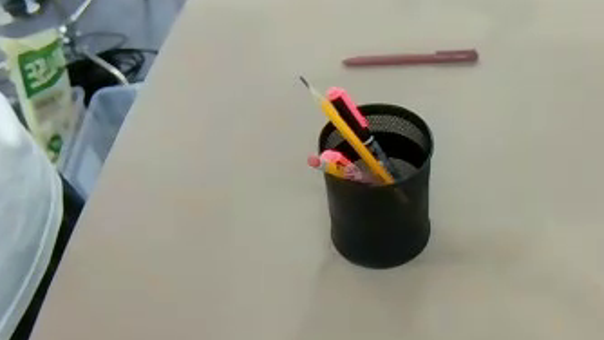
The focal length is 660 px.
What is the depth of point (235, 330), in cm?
49.6
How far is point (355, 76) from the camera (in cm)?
65.5
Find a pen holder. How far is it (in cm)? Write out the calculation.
Pixel: (380, 223)
Endpoints: (326, 184), (427, 188)
Span in the image = √((427 - 326)² + (188 - 184)²) = 101 px
Physical span ≈ 7.2 cm
Depth = focal length · physical span / span in the image = 660 · 7.2 / 101 = 47.0 cm
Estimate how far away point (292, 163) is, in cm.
59.2
